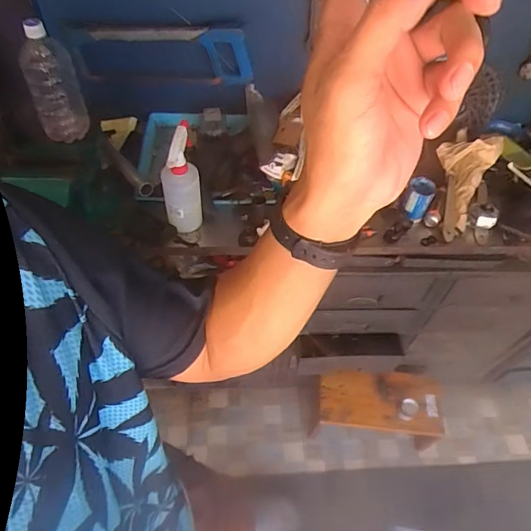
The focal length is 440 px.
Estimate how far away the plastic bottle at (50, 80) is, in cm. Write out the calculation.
Opposite edges: (29, 18), (73, 142)
Real size ≈ 23.8 cm
Size in pixels = √((73 − 29)² + (142 − 18)²) = 132 px
Distance = focal length × real size ÷ size in pixels = 440 × 23.8 ÷ 132 = 79.3 cm
